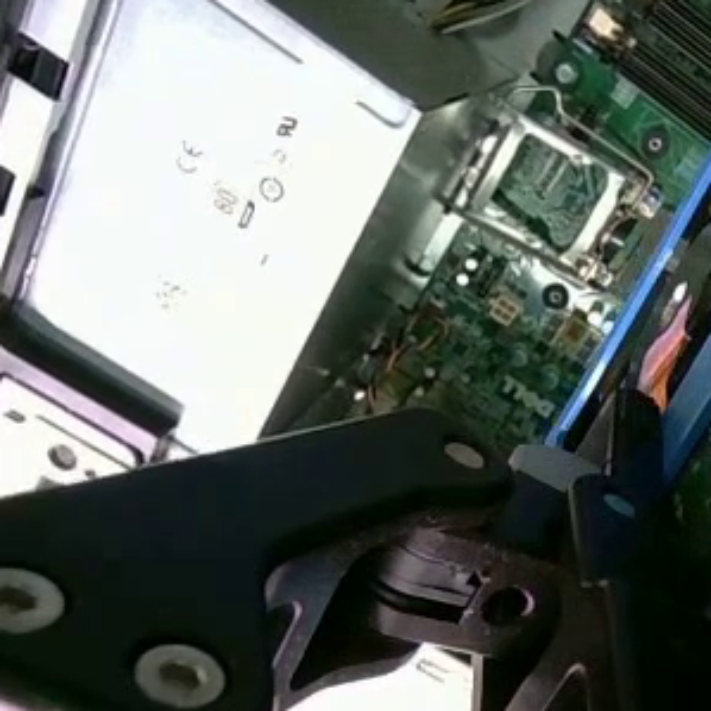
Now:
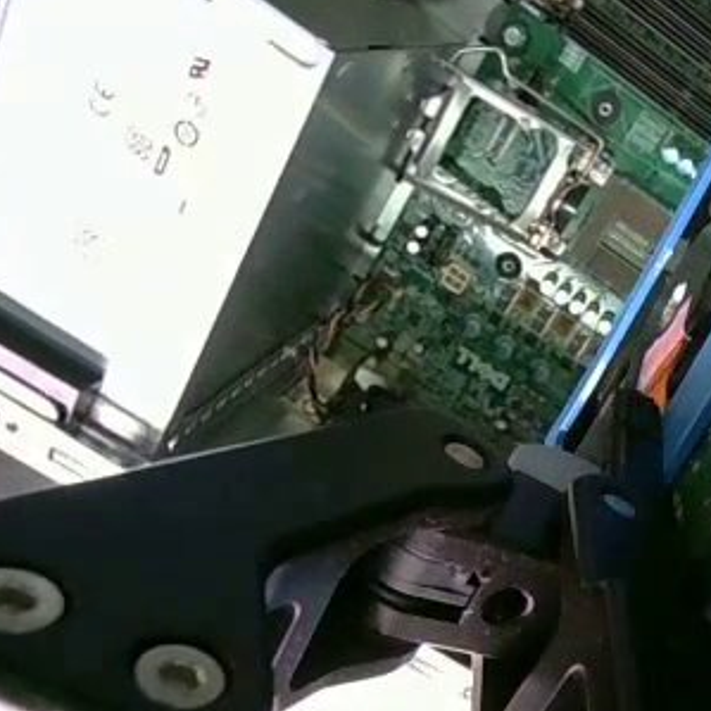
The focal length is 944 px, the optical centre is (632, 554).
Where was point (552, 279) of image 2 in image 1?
[599, 309]
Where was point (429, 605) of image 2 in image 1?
on the gripper
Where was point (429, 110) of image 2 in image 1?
[484, 147]
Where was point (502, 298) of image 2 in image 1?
[549, 328]
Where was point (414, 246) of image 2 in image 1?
[464, 278]
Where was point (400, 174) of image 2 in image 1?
[448, 207]
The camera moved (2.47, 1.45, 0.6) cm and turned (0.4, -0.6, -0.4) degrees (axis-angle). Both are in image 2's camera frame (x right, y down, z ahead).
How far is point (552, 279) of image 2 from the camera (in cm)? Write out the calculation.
Match in image 1: (599, 309)
Lens distortion: small
Without the rotation = (599, 309) rotated by (-0.4, 0.6, 0.4) degrees = (611, 316)
Disparity in x = 611 - 552 = 59 px
Pixels from centre = 611 - 632 = -21 px
Depth = (focal length * move right - pixels from centre * move ahead) / disparity = (944 * 2.47 - (-21) * 0.6) / 59 = (2331.68 - (-12.6)) / 59 = 2344.28 / 59 = 39.7 cm
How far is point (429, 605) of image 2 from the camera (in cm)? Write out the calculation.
Match in image 1: it moves with the camera, so can't triangulate
Depth ≈ 11.0 cm
